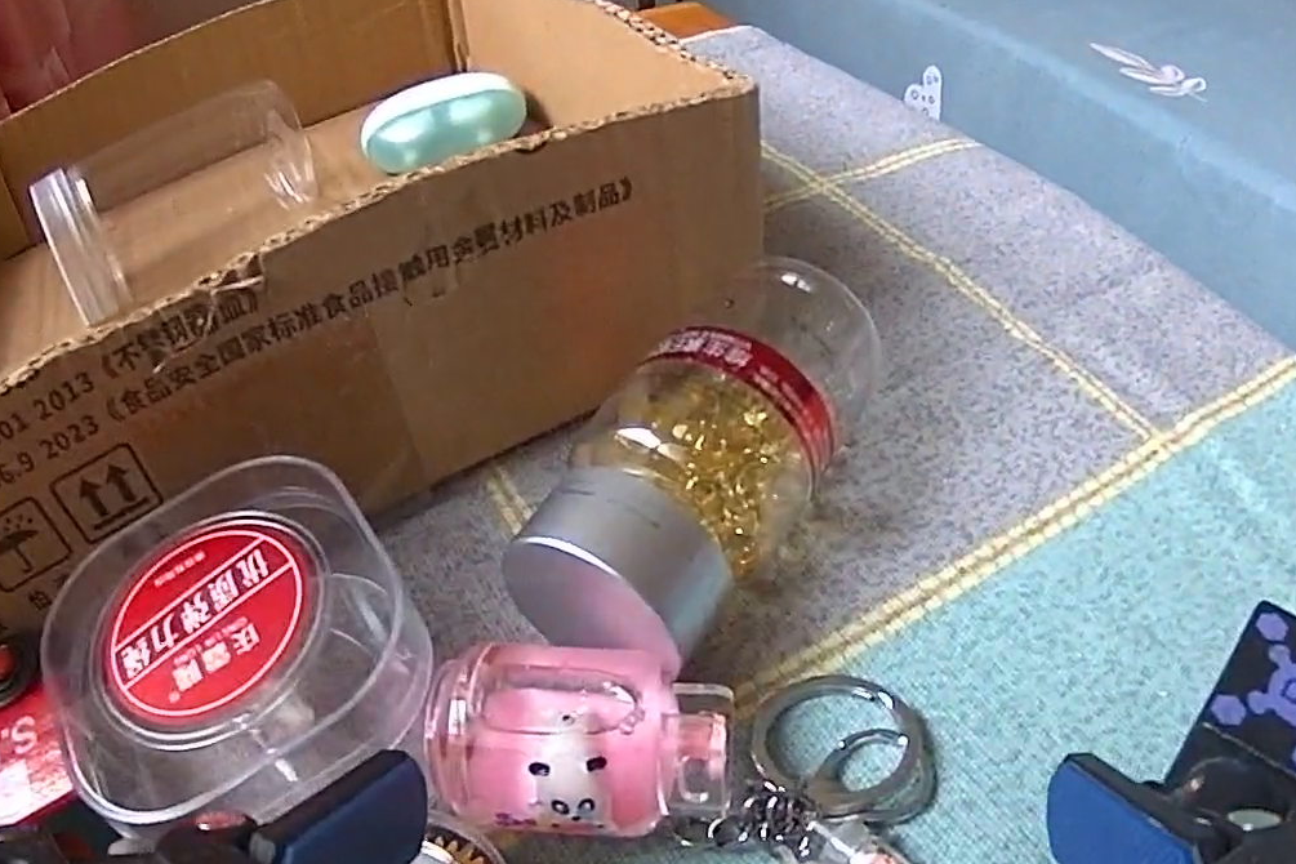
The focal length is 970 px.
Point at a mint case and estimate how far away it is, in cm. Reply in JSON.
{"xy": [446, 120], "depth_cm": 29.5}
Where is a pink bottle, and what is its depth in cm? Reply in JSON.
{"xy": [556, 746], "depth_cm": 15.2}
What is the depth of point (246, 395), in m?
0.174
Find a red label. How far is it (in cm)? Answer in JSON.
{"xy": [234, 629], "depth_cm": 15.3}
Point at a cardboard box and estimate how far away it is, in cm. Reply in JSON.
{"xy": [440, 339], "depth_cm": 19.4}
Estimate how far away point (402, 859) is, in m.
0.121
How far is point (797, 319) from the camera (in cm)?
19.7
